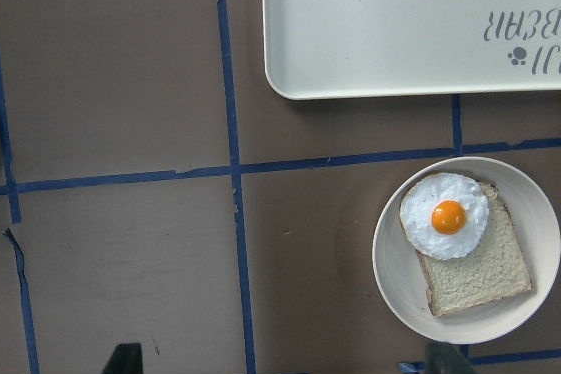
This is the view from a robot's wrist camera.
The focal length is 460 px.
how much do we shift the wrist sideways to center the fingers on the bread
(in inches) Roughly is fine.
10 inches right
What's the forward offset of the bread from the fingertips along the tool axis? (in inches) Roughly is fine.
~13 inches
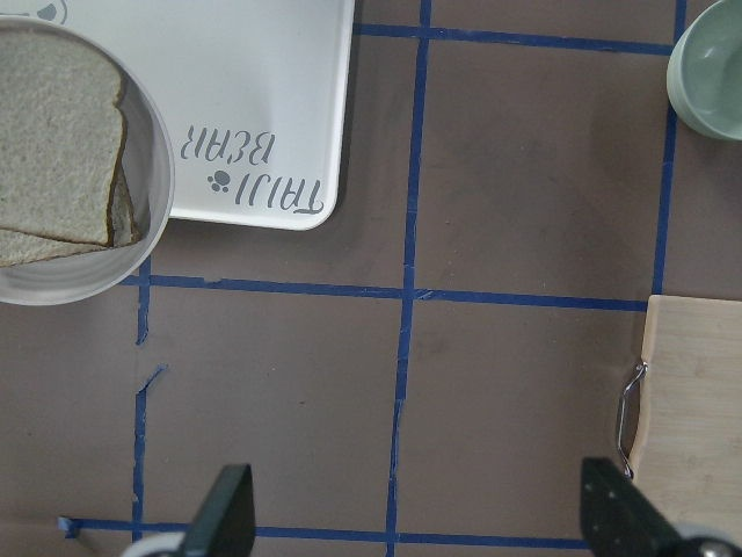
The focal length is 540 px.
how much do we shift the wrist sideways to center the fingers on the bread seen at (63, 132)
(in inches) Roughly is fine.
8 inches left
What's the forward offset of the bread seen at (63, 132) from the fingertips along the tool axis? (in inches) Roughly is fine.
~7 inches
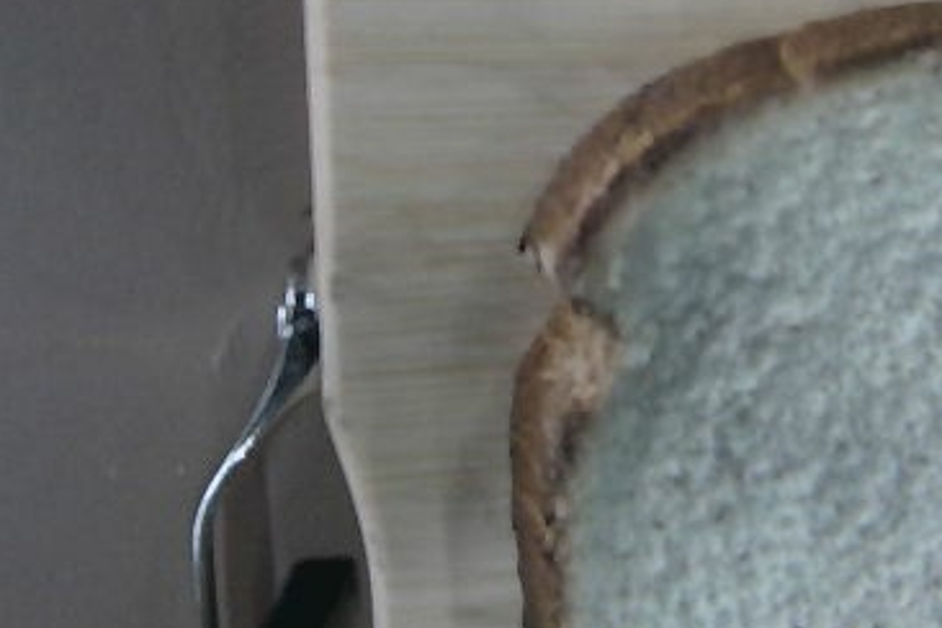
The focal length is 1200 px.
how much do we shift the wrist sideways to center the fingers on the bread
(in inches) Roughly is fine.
1 inch right
